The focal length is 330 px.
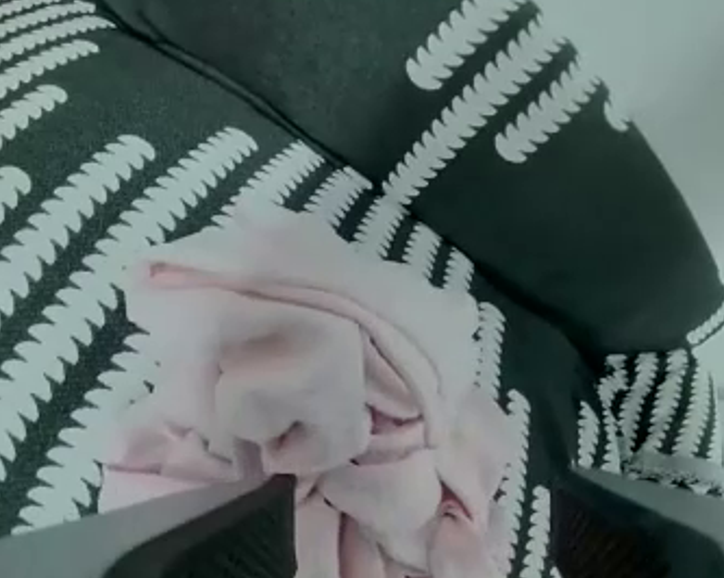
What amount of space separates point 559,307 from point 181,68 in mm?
669

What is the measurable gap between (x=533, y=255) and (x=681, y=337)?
0.378m

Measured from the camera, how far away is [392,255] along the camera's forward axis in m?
0.413

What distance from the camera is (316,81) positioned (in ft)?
1.246

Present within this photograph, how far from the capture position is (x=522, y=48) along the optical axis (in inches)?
11.84

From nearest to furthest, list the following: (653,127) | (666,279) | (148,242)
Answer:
(148,242)
(653,127)
(666,279)

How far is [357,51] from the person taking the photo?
0.346 meters

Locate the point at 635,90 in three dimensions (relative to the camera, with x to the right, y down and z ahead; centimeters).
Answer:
(34.2, -27.6, 30.6)

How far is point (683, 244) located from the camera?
14.82 inches

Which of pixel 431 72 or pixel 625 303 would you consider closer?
pixel 431 72

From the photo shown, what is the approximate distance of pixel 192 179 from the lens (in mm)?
324

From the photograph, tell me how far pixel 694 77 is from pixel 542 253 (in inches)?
13.08

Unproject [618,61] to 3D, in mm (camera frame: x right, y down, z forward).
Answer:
(305, -301, 294)

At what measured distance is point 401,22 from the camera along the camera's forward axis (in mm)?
316

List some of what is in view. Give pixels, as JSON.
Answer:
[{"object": "cloth", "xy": [322, 396]}]

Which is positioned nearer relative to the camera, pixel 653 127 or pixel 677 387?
pixel 653 127

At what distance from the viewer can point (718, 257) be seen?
0.382 metres

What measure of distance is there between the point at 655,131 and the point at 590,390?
17.82 inches
